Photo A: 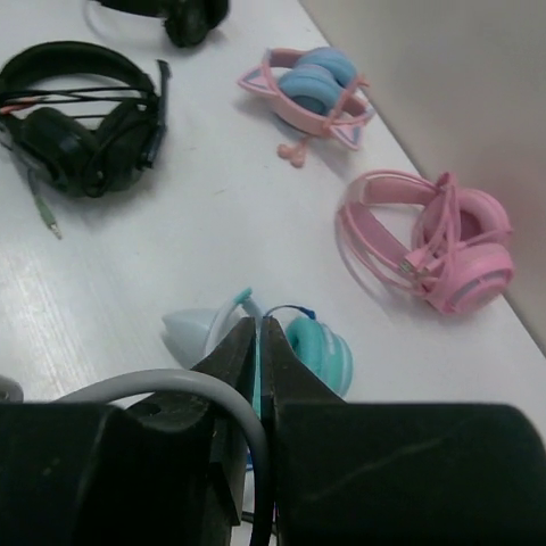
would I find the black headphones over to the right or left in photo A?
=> Left.
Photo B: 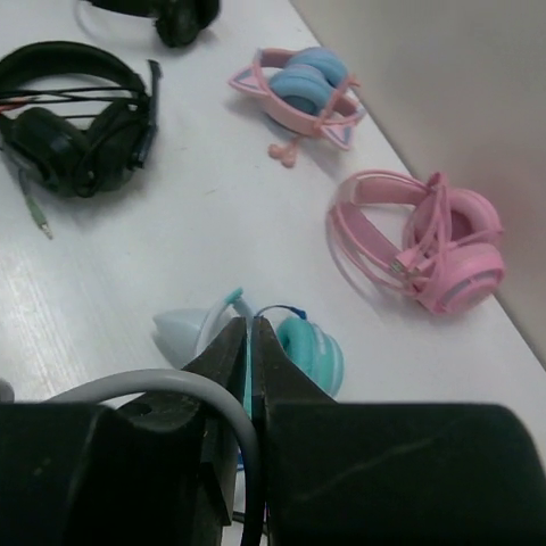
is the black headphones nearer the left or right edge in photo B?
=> Left.
